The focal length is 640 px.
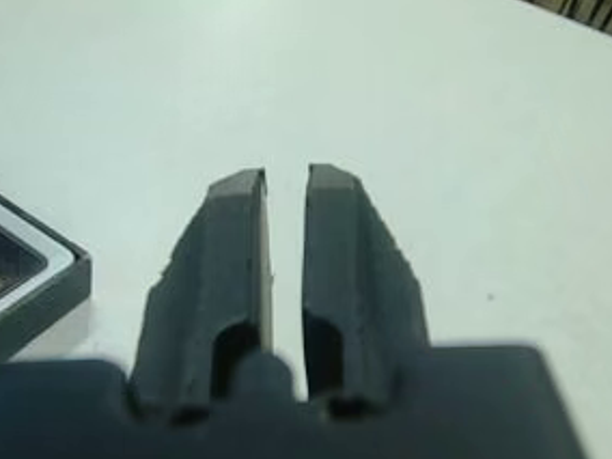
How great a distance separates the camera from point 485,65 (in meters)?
0.483

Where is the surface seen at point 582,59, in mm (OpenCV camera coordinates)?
(232, -143, 540)

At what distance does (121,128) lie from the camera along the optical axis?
12.78 inches

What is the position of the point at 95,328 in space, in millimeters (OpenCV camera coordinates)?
(-76, 36, 230)

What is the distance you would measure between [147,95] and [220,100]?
41 mm

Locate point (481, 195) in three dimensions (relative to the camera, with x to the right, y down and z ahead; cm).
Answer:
(9.5, -1.9, 35.1)

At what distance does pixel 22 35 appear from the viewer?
37.1 cm

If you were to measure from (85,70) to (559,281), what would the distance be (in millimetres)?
277

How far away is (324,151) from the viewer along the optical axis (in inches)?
13.77

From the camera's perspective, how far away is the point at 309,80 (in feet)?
1.338

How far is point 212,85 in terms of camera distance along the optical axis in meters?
0.376

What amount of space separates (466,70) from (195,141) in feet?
0.777

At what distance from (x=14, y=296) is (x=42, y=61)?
197 mm

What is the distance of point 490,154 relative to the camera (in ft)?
1.271

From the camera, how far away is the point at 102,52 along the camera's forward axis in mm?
376

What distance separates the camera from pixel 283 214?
300 mm
